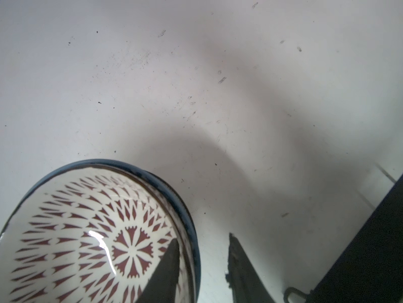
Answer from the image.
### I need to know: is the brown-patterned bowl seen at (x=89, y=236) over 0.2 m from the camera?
nope

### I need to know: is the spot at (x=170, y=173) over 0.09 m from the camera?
yep

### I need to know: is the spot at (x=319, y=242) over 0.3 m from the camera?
nope

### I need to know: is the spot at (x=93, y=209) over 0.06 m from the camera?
yep

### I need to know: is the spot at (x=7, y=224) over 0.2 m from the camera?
nope

